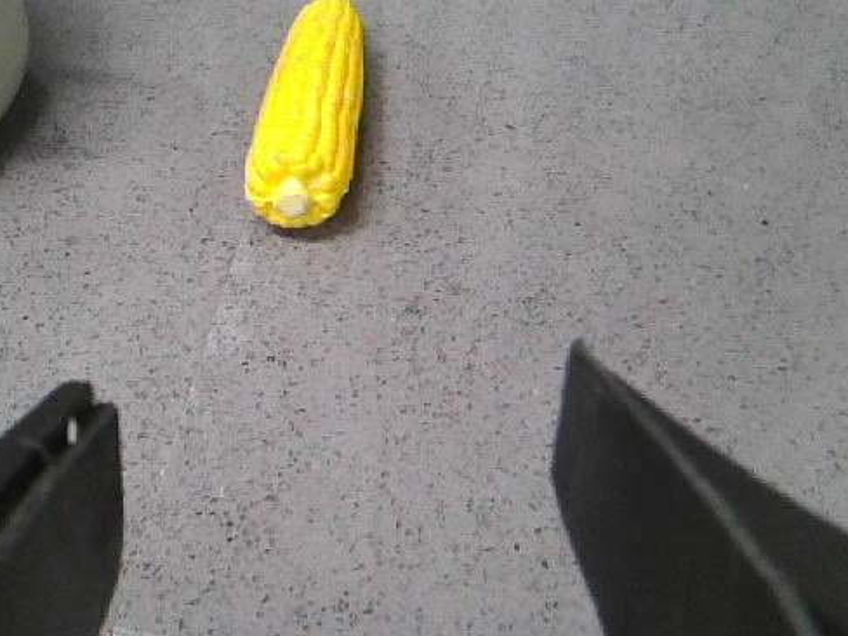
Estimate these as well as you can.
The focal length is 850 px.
the yellow corn at <304, 143> offset from the gripper tips along pointing direction = 259 mm.
hand lateral shift for the yellow corn at <304, 143> = 10 mm to the left.
